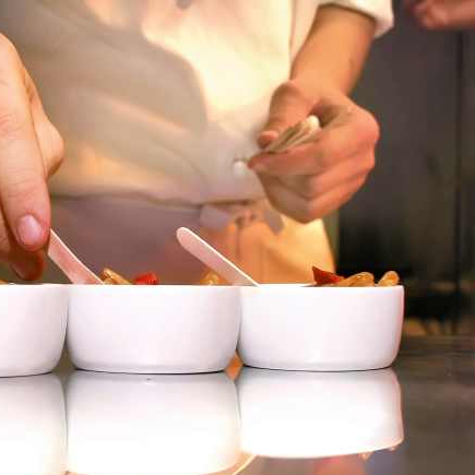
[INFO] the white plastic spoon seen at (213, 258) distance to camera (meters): 0.586
